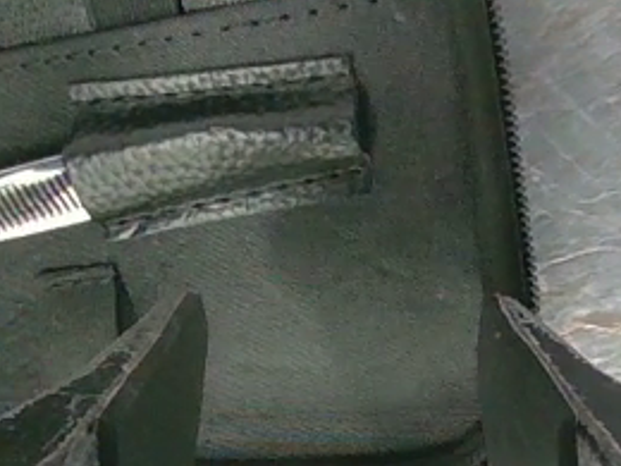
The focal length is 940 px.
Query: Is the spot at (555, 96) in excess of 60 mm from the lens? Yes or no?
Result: Yes.
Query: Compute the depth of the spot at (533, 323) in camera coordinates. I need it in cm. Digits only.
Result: 12.9
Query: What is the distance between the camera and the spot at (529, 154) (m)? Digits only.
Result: 0.157
